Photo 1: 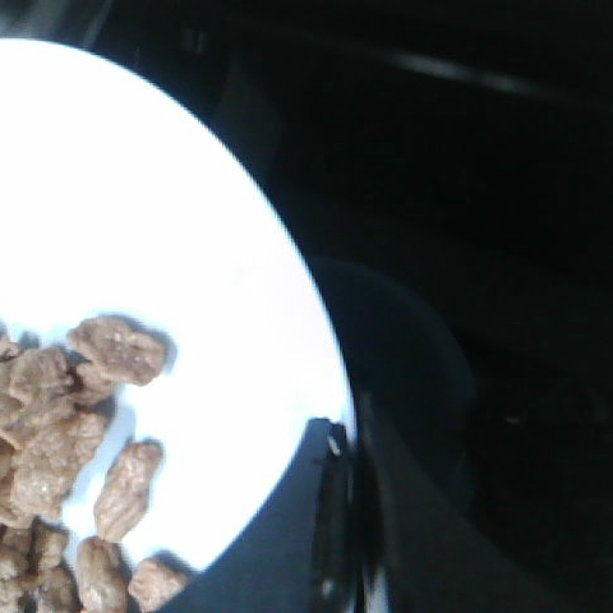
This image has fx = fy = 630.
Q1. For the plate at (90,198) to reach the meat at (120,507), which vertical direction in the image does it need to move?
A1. Down

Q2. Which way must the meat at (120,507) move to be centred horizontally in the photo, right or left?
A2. Right

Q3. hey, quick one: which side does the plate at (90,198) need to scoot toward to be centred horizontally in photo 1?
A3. Right

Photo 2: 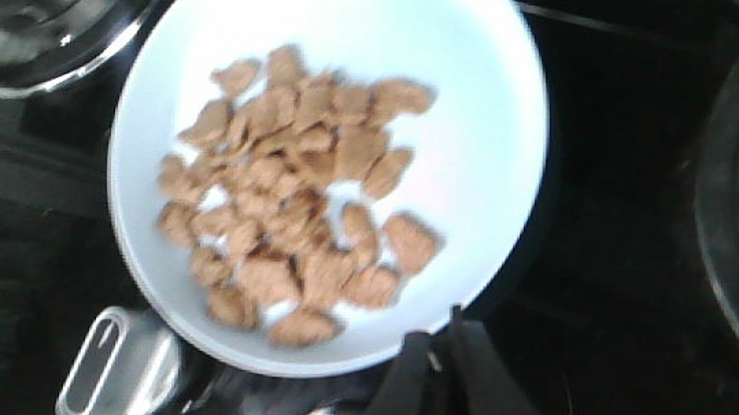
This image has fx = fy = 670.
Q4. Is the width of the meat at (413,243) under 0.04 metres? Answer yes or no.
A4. Yes

